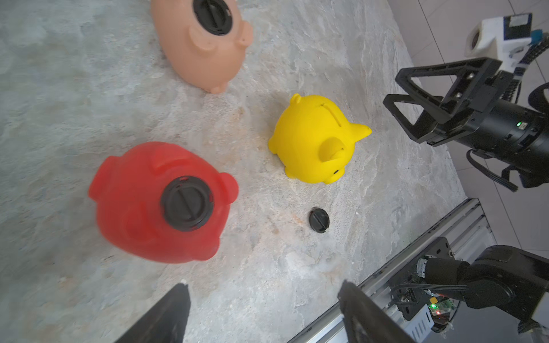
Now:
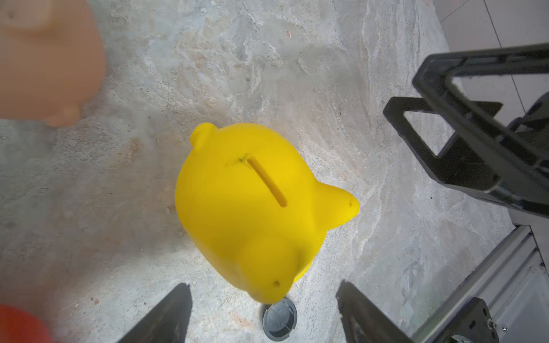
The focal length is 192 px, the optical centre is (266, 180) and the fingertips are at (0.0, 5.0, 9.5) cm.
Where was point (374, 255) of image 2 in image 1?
[373, 197]
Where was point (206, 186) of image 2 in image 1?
[306, 116]
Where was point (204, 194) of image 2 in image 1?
[304, 119]
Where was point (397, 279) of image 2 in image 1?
[388, 215]
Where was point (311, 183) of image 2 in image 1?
[348, 123]
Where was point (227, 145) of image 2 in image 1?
[312, 101]
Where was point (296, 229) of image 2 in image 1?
[342, 141]
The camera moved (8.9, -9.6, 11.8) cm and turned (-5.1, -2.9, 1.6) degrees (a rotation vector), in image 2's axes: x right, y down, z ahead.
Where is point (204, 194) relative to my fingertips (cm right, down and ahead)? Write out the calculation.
In image 1: (304, 119)
Lens distortion: small
Corrected for the turn = (304, 119) rotated by (5.1, 2.9, -1.6) degrees = (314, 98)
Disparity in x = 314 - 204 = 110 px
Pixels from centre = 314 - 266 = 48 px
Depth = (focal length × move right - pixels from centre × move ahead) / disparity = (192 × 8.9 - 48 × 11.8) / 110 = (1708.8 - 566.4) / 110 = 1142.4 / 110 = 10.4 cm
Right of the camera = (x - centre x) × depth / focal length = (204 - 266) × 10.4 / 192 = -3.4 cm
Down from the camera = (y - centre y) × depth / focal length = (194 - 180) × 10.4 / 192 = 0.8 cm
From the fingertips = (right, down, depth) - fingertips = (-3.4, 0.8, 10.4) - (0.0, 5.0, 9.5) = (-3.4, -4.2, 0.9) cm
Would the fingertips close on that exact spot? no
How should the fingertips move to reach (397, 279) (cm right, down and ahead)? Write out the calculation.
In image 1: (388, 215)
Lens distortion: small
Corrected for the turn = (388, 215) rotated by (5.1, 2.9, -1.6) degrees = (401, 195)
Disparity in y = 195 - 279 = -84 px
Pixels from centre = 195 - 180 = 15 px
Depth = (focal length × move down - pixels from centre × move ahead) / disparity = (192 × (-9.6) - 15 × 11.8) / (-84) = (-1843.2 - 177) / (-84) = -2020.2 / (-84) = 24.1 cm
Right of the camera ≈ 16.6 cm
Down from the camera ≈ 11.7 cm
From the fingertips = (right, down, depth) - fingertips = (16.6, 11.7, 24.1) - (0.0, 5.0, 9.5) = (16.6, 6.7, 14.6) cm
Would the fingertips close on that exact spot? no
